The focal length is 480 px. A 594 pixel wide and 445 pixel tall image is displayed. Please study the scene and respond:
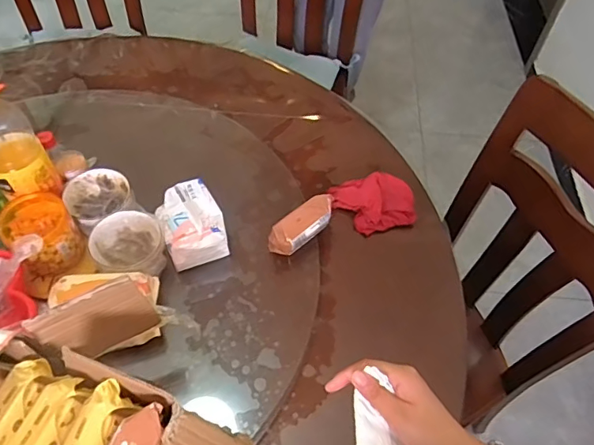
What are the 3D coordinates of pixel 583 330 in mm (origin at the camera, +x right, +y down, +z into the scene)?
(556, 211, 921)

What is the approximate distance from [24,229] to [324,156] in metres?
0.560

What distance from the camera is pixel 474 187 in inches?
41.56

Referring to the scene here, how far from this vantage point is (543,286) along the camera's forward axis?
100.2 cm

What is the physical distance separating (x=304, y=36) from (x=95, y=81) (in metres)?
0.821

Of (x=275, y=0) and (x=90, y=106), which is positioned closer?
(x=90, y=106)

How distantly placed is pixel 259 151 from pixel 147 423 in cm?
60.9

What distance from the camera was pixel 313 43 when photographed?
1.695 meters

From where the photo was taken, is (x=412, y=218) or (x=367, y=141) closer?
(x=412, y=218)

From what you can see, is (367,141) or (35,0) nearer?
(367,141)

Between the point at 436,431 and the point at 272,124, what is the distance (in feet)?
2.585

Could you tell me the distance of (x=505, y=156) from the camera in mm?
970

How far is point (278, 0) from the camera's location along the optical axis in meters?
1.605

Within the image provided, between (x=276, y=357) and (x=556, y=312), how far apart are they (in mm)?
1344

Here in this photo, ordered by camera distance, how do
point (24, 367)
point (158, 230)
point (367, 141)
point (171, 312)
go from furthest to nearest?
point (367, 141) → point (158, 230) → point (171, 312) → point (24, 367)

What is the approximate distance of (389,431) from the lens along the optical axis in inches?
16.92

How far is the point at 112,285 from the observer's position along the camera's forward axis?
0.556 m

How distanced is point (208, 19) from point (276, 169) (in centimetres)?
189.5

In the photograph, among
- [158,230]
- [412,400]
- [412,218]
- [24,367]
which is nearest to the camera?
[412,400]

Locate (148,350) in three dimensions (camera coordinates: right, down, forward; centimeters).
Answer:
(-22.9, 19.9, 75.1)

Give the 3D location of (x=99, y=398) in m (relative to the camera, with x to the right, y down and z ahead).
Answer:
(-0.209, 0.187, 0.514)

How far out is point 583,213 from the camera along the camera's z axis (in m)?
0.856

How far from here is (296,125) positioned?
1.072 metres
